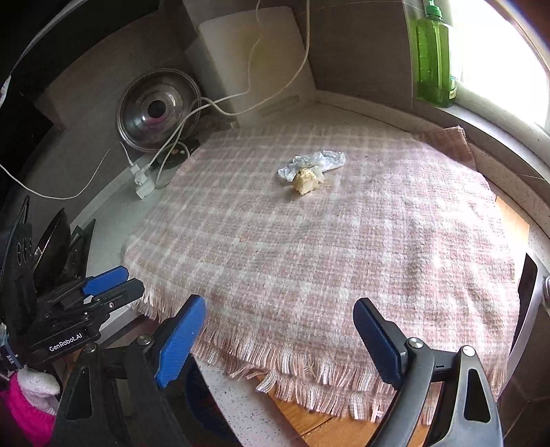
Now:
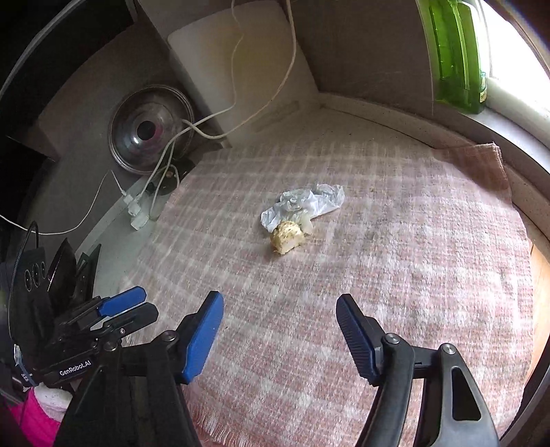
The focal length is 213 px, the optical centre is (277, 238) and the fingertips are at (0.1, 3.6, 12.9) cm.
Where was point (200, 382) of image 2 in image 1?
[232, 303]
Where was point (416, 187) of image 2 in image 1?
[399, 154]
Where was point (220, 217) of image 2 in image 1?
[237, 176]
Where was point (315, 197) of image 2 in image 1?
[323, 158]
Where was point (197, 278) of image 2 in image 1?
[220, 221]
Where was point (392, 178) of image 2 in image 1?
[380, 149]
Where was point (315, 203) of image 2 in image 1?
[324, 162]
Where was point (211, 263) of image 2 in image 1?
[234, 208]
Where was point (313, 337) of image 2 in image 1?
[340, 243]
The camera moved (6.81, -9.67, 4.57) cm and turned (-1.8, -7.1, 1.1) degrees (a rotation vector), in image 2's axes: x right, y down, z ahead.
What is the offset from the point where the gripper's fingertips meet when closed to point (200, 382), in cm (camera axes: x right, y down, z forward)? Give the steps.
Same point in image 1: (232, 303)
Lens distortion: too large to triangulate
Depth by eye ≈ 18.9 cm
Right of the camera ≈ -8.8 cm
Down from the camera ≈ 16.5 cm
Offset = (right, down, depth) − fingertips = (-8.8, 16.5, 18.9) − (0.1, 3.6, 12.9) = (-8.9, 12.9, 6.0) cm
Would closing now pinch that exact spot? no
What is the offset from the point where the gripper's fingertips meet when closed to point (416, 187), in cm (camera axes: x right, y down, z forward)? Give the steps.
Same point in image 1: (399, 154)
Lens distortion: too large to triangulate
Depth by eye ≈ 24.0 cm
Right of the camera ≈ 19.1 cm
Down from the camera ≈ -7.0 cm
Offset = (right, down, depth) − fingertips = (19.1, -7.0, 24.0) − (0.1, 3.6, 12.9) = (19.0, -10.6, 11.1) cm
Would closing now pinch that exact spot? no
